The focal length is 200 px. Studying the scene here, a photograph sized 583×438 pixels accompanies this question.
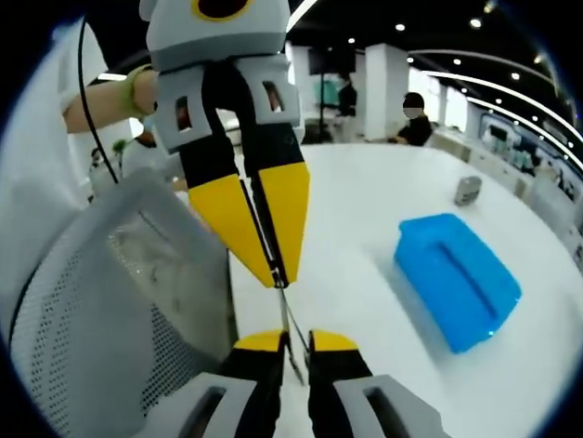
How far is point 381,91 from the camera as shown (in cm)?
283.2

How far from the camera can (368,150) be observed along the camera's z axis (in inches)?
27.65

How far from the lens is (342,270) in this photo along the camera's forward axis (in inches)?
8.84

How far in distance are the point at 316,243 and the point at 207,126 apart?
21.9 centimetres

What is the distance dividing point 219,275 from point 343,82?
253.5 centimetres

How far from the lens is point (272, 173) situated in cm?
7.6

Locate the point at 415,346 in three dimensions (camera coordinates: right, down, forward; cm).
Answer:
(12.1, 12.2, 13.2)

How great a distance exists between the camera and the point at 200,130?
0.074 metres

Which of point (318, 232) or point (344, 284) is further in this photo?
point (318, 232)

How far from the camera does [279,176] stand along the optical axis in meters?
0.076

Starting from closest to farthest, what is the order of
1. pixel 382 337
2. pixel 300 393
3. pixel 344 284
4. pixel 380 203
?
pixel 300 393 → pixel 382 337 → pixel 344 284 → pixel 380 203

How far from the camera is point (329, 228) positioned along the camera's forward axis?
0.295m

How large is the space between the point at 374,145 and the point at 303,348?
862mm

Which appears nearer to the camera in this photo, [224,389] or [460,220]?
[224,389]

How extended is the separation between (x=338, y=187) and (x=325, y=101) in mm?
1608

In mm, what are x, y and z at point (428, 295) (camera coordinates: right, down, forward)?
(150, 81, 164)

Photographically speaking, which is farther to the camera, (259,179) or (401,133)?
(401,133)

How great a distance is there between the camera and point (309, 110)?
12.143 feet

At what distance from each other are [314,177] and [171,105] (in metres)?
0.410

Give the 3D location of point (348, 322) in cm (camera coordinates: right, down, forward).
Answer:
(5.6, 10.1, 16.8)

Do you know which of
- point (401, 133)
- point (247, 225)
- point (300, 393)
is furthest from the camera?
point (401, 133)

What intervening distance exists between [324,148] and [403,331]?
68.0cm

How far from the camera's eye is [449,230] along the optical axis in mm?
225
